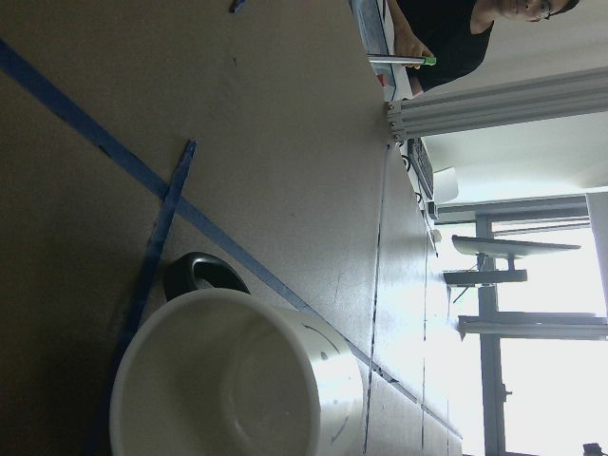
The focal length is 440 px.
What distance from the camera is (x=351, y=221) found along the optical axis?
513 millimetres

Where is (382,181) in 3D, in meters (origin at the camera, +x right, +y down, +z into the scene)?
(0.118, -0.072, 0.662)

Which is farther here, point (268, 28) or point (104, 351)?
point (268, 28)

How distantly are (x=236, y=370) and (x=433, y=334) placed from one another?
2.899 feet

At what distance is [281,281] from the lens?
34.5 cm

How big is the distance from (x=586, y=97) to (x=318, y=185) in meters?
0.428

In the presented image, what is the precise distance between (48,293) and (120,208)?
50 mm

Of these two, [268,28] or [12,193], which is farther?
[268,28]

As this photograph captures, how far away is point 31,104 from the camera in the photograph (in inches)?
6.56

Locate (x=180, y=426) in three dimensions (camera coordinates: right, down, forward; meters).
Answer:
(-0.058, 0.092, 0.206)

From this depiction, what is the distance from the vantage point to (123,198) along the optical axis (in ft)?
0.671

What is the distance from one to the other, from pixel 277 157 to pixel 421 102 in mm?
403

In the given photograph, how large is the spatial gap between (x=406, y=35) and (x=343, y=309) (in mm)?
1117

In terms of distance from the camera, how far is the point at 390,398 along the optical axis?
0.633 metres

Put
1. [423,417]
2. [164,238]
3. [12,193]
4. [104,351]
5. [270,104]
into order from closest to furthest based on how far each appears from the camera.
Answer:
1. [12,193]
2. [104,351]
3. [164,238]
4. [270,104]
5. [423,417]

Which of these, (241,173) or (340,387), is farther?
(241,173)

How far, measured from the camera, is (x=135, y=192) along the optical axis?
0.212 metres

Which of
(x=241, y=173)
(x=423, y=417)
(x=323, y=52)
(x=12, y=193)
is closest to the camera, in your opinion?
(x=12, y=193)

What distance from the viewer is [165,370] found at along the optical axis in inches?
7.90

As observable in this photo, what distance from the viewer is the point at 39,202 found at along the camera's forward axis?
16.7 centimetres

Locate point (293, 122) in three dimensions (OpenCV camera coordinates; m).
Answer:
(-0.009, -0.093, 0.380)

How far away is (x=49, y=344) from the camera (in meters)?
0.167

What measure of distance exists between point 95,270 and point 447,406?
1.187 m
